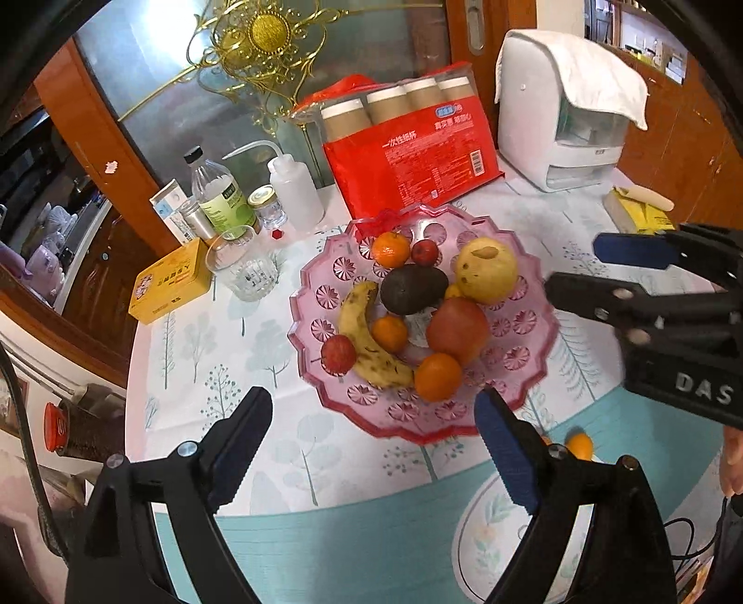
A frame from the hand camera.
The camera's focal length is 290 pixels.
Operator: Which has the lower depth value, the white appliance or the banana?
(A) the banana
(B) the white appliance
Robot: A
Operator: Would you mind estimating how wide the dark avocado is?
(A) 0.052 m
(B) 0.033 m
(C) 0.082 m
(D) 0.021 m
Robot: A
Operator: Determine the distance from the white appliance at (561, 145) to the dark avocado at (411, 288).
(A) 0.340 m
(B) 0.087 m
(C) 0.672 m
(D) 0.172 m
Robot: A
